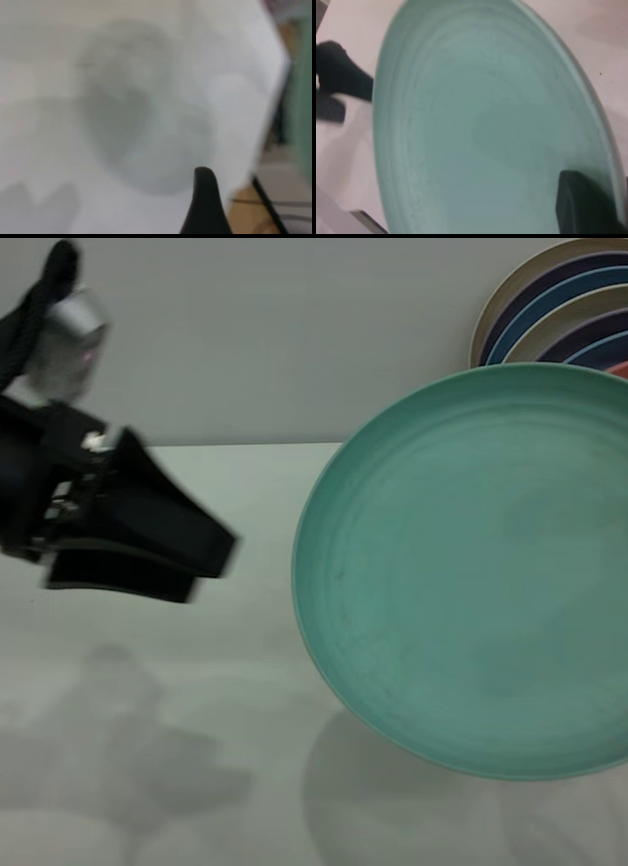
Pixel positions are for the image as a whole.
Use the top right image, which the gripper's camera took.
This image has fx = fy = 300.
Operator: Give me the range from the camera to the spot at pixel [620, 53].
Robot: around 32.1 cm
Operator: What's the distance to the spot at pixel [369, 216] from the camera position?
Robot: around 48.6 cm
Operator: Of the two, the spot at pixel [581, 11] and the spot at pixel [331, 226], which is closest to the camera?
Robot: the spot at pixel [581, 11]
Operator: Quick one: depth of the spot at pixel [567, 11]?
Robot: around 37.3 cm
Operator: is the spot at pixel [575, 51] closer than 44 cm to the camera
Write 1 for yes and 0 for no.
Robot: 1
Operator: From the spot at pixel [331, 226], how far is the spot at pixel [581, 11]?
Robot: around 52.7 cm
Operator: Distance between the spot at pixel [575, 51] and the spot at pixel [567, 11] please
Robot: around 5.7 cm
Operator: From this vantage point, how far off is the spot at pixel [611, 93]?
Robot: around 31.6 cm
